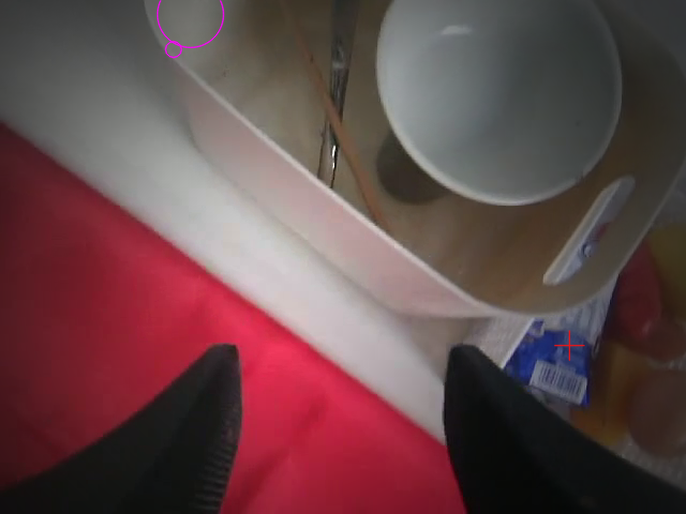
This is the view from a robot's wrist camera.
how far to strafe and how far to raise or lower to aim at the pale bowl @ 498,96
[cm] right by 9 cm, up by 4 cm
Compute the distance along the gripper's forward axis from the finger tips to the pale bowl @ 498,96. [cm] roughly 19 cm
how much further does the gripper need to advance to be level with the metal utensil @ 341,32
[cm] roughly 22 cm
